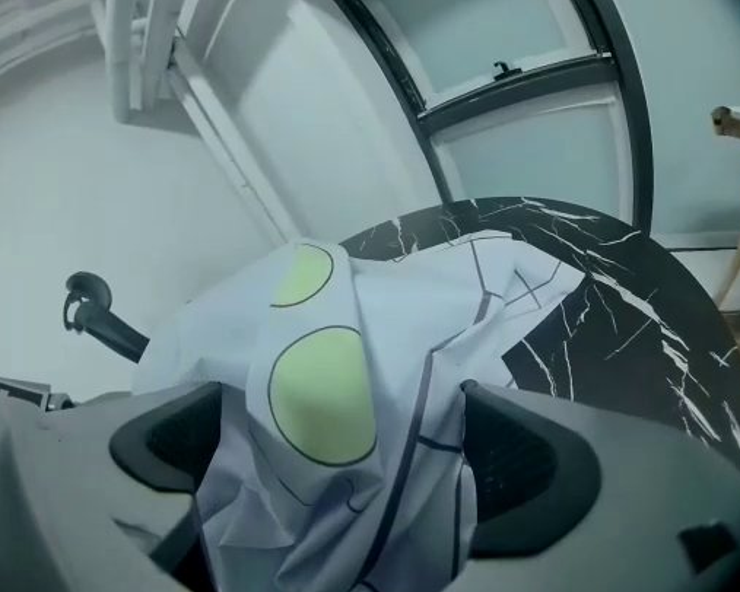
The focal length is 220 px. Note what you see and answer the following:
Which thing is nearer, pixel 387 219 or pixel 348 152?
pixel 348 152

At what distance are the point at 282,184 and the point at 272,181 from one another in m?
0.087

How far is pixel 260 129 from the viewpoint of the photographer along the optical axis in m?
0.884

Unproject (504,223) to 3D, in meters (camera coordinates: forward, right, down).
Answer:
(0.313, 0.213, -0.108)

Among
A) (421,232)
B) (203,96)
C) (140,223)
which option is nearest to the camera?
(421,232)

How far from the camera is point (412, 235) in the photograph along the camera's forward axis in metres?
0.429

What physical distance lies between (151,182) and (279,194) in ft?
2.642

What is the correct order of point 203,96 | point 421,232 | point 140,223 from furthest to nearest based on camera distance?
1. point 140,223
2. point 203,96
3. point 421,232

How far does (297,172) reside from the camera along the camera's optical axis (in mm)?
1007

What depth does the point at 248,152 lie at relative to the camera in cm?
84.6

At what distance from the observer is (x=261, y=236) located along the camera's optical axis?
4.438 feet

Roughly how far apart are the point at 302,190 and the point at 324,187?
165 mm

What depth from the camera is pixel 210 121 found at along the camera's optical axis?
747 mm

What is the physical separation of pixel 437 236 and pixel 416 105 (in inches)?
32.20

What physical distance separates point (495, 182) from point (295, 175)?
39.66 inches

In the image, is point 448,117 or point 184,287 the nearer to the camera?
point 448,117

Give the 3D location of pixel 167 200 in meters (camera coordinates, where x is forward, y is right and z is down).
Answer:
(0.881, -1.161, -0.540)

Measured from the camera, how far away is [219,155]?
0.866 m

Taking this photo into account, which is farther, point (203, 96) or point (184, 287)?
point (184, 287)

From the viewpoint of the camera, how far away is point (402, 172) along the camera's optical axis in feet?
2.527

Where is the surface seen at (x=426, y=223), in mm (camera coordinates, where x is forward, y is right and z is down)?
(438, 120, -147)

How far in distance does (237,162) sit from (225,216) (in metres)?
0.409

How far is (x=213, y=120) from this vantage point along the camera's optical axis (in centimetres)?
70.0
